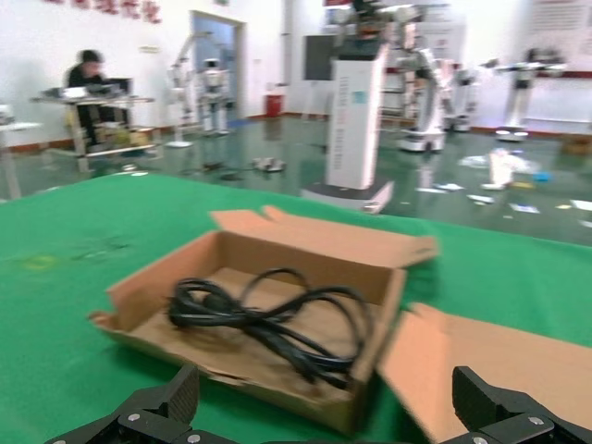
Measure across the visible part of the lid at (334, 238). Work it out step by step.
Physical size ≈ 30.6 cm
Edges: (213, 215), (432, 257)
Apparent size = √((432 - 213)² + (257 - 215)²) = 223 px
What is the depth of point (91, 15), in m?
4.288
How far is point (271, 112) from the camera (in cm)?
687.2
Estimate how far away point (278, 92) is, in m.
6.917
